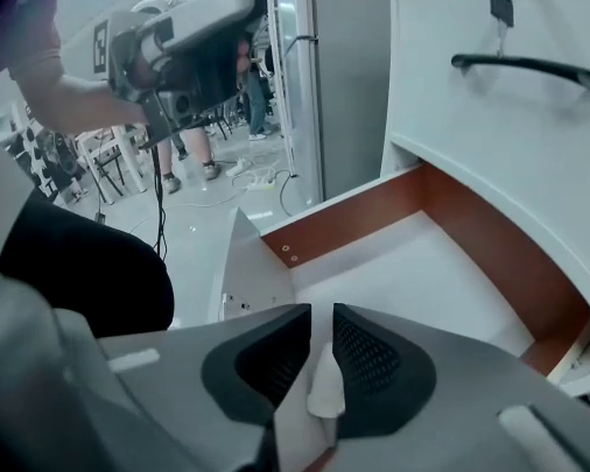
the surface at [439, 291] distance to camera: 18.3 centimetres.
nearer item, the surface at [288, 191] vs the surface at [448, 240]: The surface at [448, 240].
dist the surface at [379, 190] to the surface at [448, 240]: 13.7 centimetres.
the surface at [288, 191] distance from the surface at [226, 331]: 106.8 centimetres.
